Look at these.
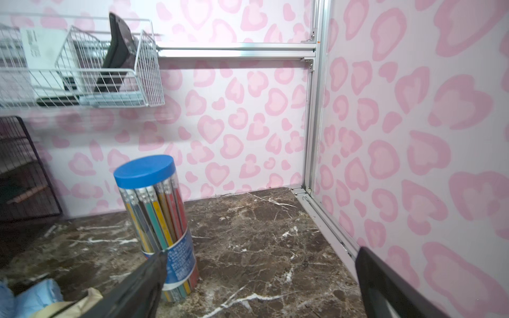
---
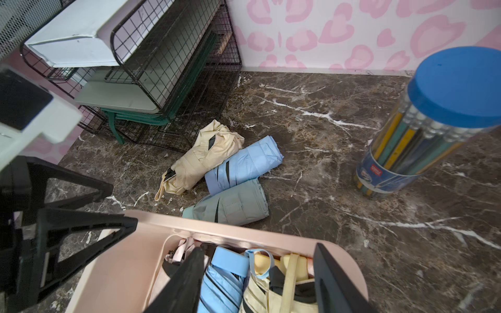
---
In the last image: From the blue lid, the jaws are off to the left as seen in the photo.
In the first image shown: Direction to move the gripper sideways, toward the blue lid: left.
